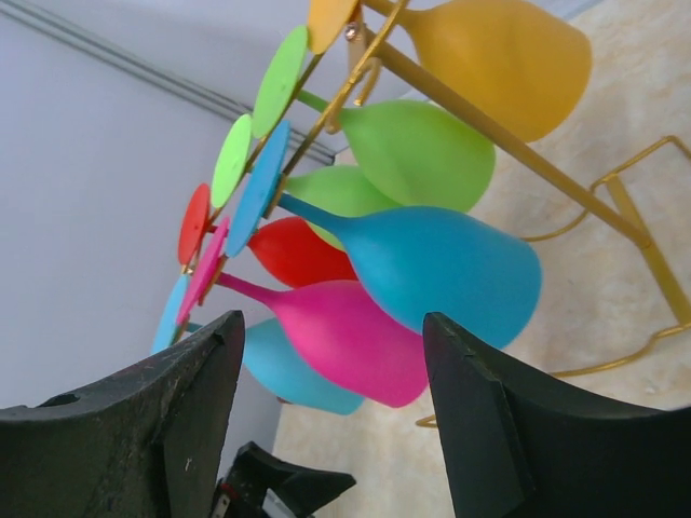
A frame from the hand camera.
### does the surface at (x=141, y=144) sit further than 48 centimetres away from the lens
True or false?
True.

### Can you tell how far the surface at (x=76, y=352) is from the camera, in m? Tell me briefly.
From where the picture was taken, the surface at (x=76, y=352) is about 0.724 metres away.

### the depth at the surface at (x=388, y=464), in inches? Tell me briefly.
Looking through the camera, the surface at (x=388, y=464) is about 22.1 inches away.

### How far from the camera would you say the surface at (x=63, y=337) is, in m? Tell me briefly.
The surface at (x=63, y=337) appears at a camera distance of 0.717 metres.

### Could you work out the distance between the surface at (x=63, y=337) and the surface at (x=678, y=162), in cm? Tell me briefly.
The surface at (x=678, y=162) lies at a distance from the surface at (x=63, y=337) of about 88.0 centimetres.

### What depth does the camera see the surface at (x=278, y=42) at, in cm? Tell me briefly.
The distance between the lens and the surface at (x=278, y=42) is 71.9 centimetres.

